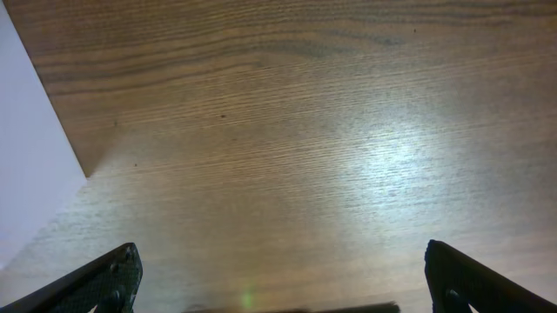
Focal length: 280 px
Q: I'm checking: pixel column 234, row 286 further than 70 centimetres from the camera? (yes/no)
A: No.
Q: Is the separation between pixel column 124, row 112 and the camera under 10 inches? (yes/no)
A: Yes.
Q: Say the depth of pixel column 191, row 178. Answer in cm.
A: Around 24.7 centimetres.
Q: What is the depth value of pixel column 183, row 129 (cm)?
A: Looks like 22.4 centimetres.
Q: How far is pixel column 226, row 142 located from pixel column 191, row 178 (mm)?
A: Looks like 49 millimetres.
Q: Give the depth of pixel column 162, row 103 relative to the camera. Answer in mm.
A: Close to 212 millimetres.
